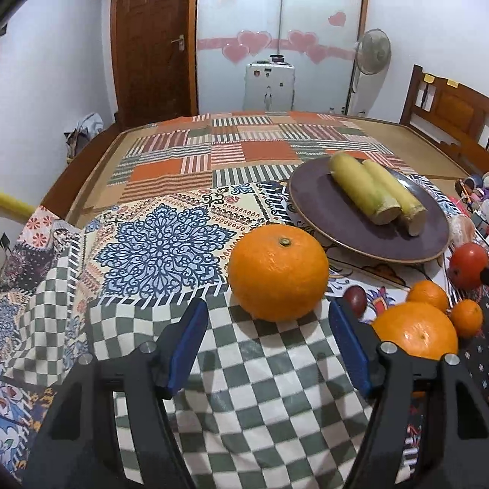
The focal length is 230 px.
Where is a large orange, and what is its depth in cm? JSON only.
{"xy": [278, 272], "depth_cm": 12.8}
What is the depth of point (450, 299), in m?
0.167
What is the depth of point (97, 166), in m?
0.683
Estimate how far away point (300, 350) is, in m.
0.143
